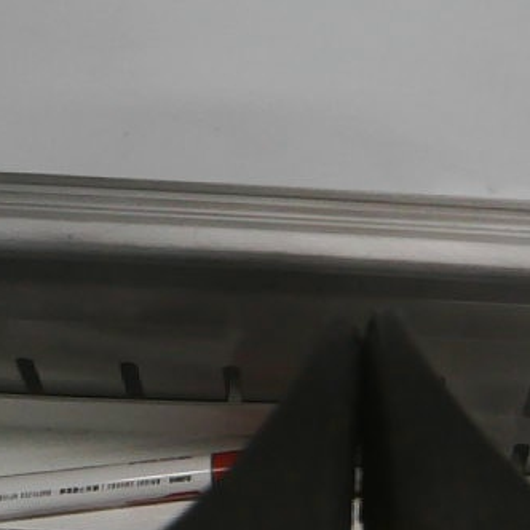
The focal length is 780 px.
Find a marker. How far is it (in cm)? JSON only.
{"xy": [93, 487], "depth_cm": 29.6}
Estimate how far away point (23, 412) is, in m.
0.322
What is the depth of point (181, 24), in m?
0.206
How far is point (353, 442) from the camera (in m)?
0.082
